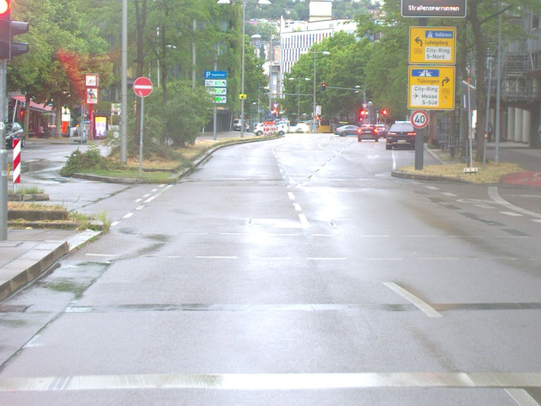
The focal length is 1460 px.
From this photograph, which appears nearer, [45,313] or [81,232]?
[45,313]

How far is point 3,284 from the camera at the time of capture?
1369cm

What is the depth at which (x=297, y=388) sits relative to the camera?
29.6 feet

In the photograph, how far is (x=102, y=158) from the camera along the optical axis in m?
48.1

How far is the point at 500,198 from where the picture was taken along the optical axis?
3462cm

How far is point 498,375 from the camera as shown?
934cm

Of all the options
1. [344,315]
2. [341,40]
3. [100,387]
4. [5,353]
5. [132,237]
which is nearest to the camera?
[100,387]

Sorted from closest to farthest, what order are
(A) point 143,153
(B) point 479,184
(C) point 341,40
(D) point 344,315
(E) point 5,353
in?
(E) point 5,353, (D) point 344,315, (B) point 479,184, (C) point 341,40, (A) point 143,153

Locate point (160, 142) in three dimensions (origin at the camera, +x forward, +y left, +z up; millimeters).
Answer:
(54952, 4120, 2277)

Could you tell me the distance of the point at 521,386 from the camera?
897cm

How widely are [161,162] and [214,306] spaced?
3702cm

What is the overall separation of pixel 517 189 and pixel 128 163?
14.8 m

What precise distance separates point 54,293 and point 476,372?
18.8 ft

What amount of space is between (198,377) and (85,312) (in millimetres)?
3798

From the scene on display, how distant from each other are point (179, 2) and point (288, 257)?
45.8 m

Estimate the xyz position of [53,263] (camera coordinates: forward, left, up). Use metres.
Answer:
(16.13, 2.39, -0.67)

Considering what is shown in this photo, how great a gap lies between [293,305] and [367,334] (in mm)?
2054

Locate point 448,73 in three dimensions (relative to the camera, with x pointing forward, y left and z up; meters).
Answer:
(47.37, -5.78, 4.16)

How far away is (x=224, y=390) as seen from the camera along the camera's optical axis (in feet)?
29.0

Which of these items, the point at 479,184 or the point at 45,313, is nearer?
the point at 45,313

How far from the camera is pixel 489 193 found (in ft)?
120

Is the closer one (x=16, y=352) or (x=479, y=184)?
(x=16, y=352)

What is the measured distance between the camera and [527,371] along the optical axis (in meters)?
9.53
